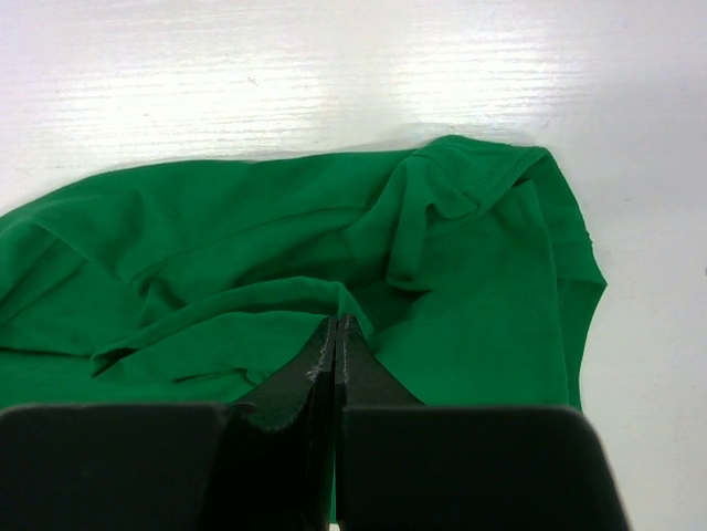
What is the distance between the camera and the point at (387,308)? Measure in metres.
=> Around 0.232 metres
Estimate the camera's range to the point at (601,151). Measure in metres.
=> Around 0.211 metres
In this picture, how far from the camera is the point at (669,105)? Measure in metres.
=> Around 0.203 metres
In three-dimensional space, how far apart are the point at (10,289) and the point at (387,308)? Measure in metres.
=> Around 0.200 metres
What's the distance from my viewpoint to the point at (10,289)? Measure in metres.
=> Around 0.229 metres
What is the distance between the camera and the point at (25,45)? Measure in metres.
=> Around 0.213 metres
